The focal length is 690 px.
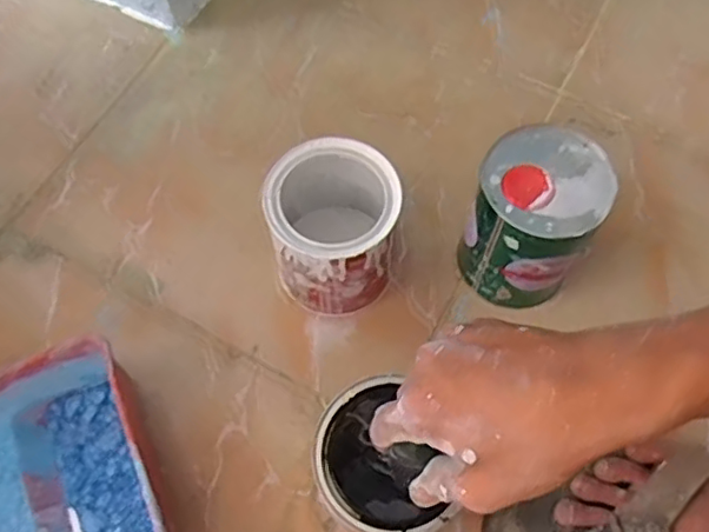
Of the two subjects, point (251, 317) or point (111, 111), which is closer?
point (251, 317)

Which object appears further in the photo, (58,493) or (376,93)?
(376,93)

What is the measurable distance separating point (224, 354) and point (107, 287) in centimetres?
12.7

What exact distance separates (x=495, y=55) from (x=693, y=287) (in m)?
0.317

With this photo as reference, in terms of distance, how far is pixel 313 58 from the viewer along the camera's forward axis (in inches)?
29.50

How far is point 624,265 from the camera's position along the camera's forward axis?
632 millimetres

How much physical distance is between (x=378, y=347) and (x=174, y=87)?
0.361 meters

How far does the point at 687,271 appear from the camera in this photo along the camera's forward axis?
24.76 inches

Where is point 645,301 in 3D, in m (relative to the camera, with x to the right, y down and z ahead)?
(0.262, 0.032, 0.616)

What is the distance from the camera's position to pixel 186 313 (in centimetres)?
61.6

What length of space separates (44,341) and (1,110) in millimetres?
272

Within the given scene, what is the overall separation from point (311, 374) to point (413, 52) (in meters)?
0.378

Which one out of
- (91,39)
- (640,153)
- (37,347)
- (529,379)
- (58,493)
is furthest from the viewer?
(91,39)

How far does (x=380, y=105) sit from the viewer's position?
27.81 inches

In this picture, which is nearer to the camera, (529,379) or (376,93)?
(529,379)

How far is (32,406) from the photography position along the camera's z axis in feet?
1.839

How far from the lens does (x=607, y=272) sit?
2.063 feet

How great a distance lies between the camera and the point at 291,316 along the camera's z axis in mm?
611

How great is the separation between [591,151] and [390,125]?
0.222 meters

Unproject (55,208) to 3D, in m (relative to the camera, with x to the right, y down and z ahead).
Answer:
(-0.288, -0.055, 0.661)

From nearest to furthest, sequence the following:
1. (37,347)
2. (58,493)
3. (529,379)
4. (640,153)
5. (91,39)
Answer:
(529,379)
(58,493)
(37,347)
(640,153)
(91,39)

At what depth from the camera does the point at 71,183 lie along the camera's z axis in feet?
2.211

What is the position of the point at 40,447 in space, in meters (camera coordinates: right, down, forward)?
(-0.253, 0.147, 0.552)
